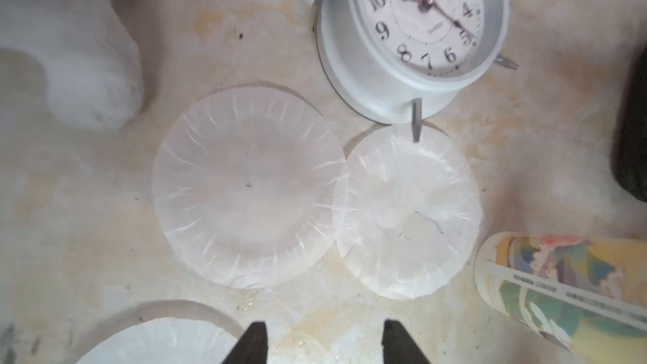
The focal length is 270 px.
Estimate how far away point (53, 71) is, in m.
0.12
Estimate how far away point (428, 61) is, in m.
0.16
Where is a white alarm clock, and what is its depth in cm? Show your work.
Location: (412, 19)
Edges: (316, 37), (504, 37)
Size in the image = 504 - 316 = 188 px
Actual size ~ 11.5 cm
Distance = focal length * actual size / size in the image = 270 * 11.5 / 188 = 16.5 cm
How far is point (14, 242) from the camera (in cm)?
14.5
